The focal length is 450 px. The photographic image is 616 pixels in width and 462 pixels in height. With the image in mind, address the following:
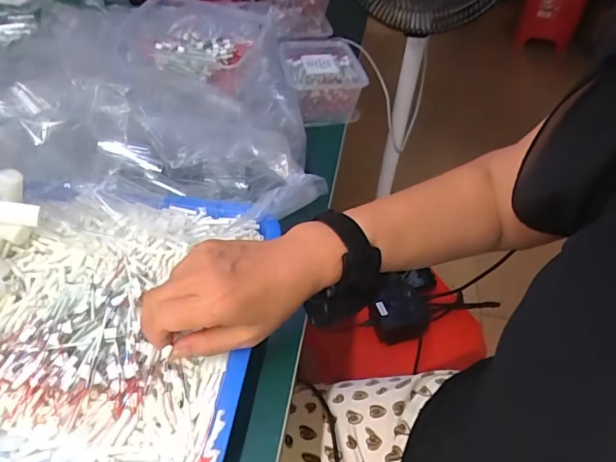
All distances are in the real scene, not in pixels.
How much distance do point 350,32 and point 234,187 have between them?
72.0cm

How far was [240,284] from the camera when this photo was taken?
32.5 centimetres

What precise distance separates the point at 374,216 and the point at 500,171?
121 millimetres

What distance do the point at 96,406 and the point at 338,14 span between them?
0.947m

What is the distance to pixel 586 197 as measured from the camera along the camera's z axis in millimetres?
287

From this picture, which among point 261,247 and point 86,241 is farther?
point 86,241

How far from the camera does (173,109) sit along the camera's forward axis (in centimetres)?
49.5

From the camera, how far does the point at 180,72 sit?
1.797 feet

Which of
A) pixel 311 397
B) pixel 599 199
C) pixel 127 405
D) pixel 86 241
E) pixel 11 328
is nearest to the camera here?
pixel 599 199

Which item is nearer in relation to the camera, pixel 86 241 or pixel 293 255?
pixel 293 255

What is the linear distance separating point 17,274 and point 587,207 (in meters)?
0.468

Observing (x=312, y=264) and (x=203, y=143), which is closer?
(x=312, y=264)

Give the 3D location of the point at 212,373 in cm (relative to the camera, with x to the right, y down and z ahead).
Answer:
(-7.7, 11.5, 36.4)

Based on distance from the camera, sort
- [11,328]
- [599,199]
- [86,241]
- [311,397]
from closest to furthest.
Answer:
[599,199] → [11,328] → [86,241] → [311,397]

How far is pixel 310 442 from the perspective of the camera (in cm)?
48.7

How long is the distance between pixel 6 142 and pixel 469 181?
0.429m

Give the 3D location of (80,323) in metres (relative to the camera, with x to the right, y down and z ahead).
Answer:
(-0.183, 0.074, 0.365)

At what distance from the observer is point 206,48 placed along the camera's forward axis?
0.534 metres

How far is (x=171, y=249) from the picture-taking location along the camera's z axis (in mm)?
435

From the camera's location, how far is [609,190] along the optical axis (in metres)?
0.274

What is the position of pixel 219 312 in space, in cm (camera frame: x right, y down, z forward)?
(-6.2, 5.7, 31.7)

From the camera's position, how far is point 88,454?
0.309 m

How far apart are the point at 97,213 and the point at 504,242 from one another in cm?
40.5
